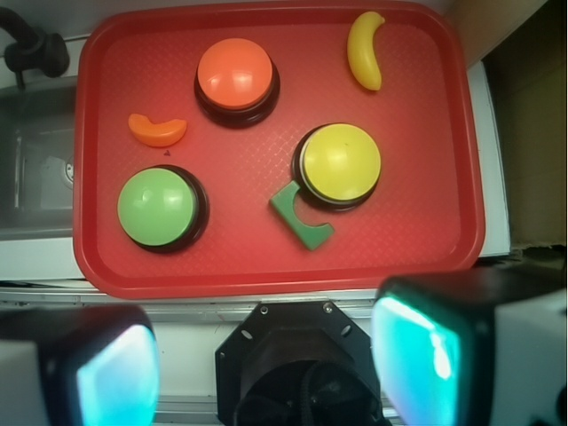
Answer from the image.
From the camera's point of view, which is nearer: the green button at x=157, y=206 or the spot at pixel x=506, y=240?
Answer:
green button at x=157, y=206
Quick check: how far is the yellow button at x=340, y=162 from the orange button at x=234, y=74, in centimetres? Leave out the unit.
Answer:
13.0
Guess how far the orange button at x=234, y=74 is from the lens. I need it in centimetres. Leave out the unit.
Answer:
27.4
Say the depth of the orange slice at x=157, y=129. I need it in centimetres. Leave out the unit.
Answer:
29.1
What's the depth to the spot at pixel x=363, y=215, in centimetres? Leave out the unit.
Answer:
29.9
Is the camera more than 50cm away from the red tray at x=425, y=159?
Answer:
No.
